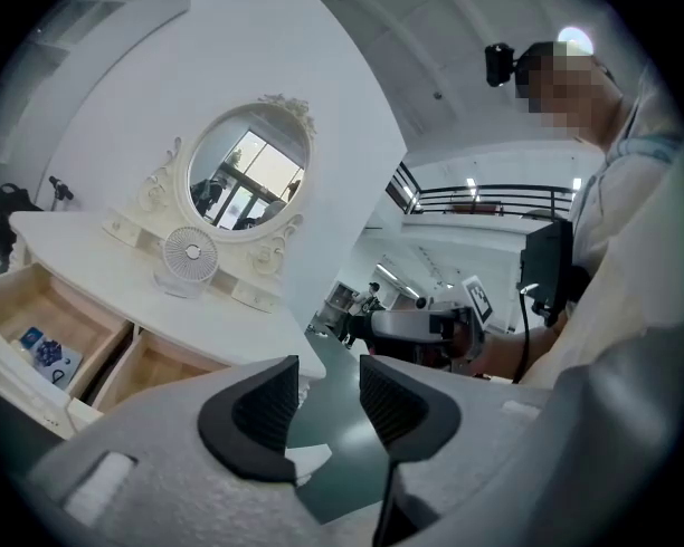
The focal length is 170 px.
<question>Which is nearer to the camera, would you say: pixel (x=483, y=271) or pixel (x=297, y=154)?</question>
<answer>pixel (x=297, y=154)</answer>
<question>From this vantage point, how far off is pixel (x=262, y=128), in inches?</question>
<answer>22.1 inches</answer>
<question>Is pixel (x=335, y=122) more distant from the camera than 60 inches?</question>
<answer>no</answer>
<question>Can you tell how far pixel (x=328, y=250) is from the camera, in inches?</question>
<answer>33.9 inches</answer>
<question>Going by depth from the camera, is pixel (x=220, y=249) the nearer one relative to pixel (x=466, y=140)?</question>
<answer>yes</answer>
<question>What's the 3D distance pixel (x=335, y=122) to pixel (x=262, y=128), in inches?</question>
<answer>13.7 inches</answer>
